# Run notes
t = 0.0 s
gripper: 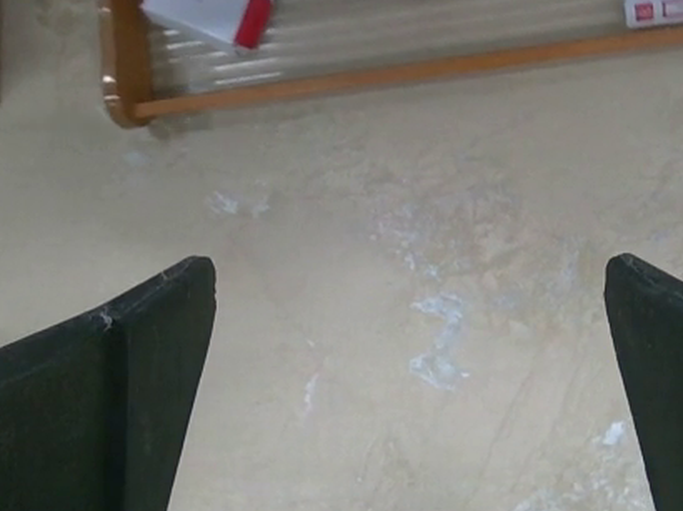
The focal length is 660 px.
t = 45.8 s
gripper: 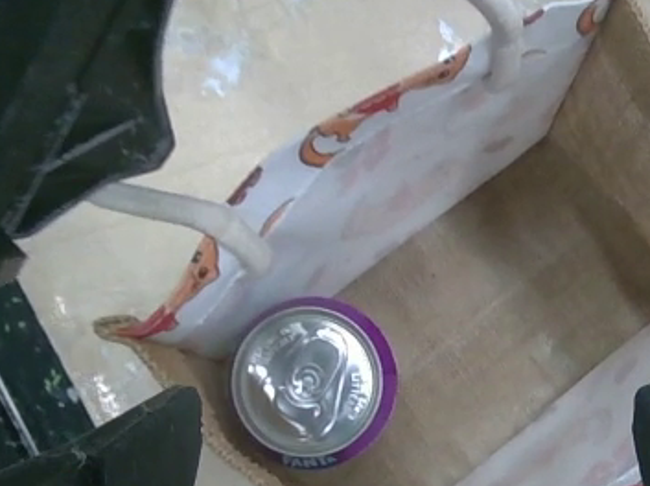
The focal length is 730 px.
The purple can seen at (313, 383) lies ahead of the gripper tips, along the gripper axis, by 6.3 cm.
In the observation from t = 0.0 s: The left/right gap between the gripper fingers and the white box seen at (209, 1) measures 12.9 cm to the left.
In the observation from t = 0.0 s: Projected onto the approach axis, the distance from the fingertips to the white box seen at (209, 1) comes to 27.6 cm.
